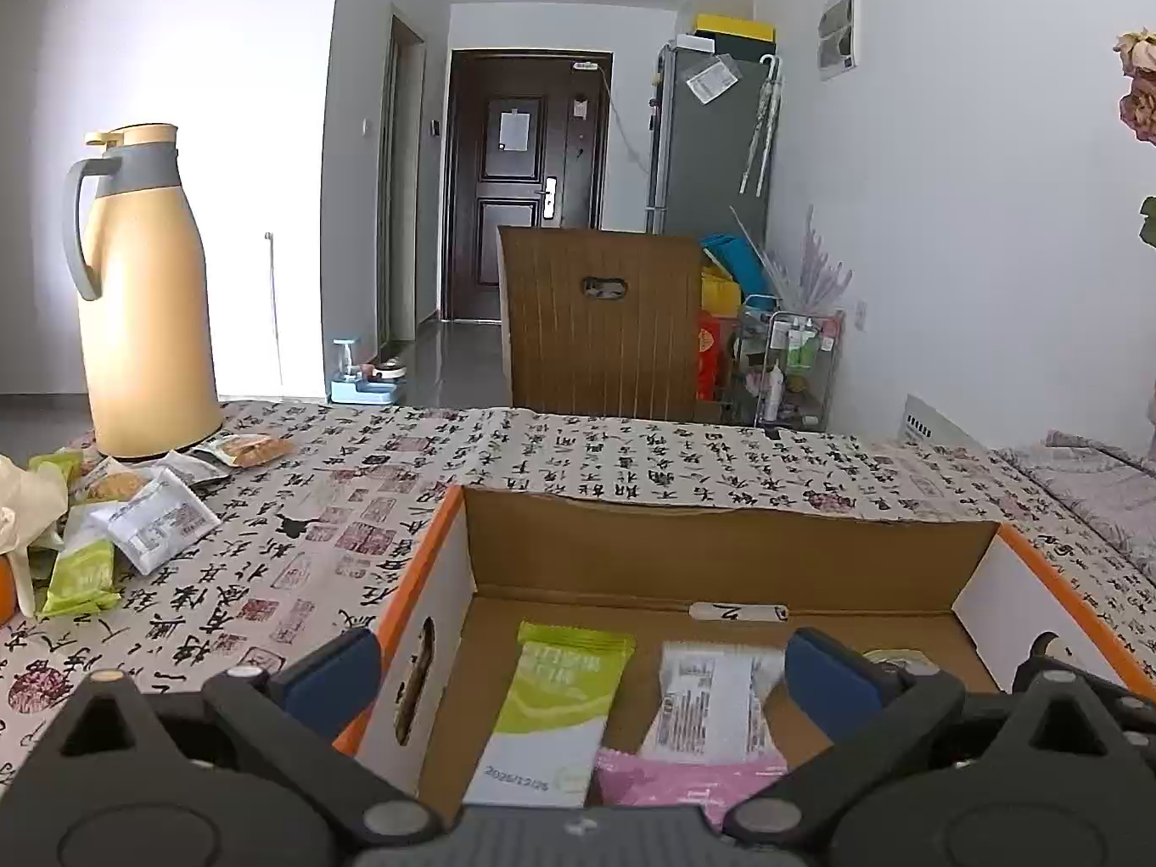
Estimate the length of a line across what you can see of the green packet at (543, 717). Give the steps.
Actual span ≈ 4.2 cm
Endpoints: (501, 704), (602, 737)
Apparent span = √((602 - 501)² + (737 - 704)²) = 106 px
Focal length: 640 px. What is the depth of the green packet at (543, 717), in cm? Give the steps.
Distance = focal length · actual span / apparent span = 640 · 4.2 / 106 = 25.4 cm
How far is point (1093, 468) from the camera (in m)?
0.58
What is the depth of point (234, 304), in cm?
243.4
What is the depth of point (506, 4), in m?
3.58
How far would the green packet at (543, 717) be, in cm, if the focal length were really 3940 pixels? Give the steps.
Distance = focal length · actual span / apparent span = 3940 · 4.2 / 106 = 156.1 cm
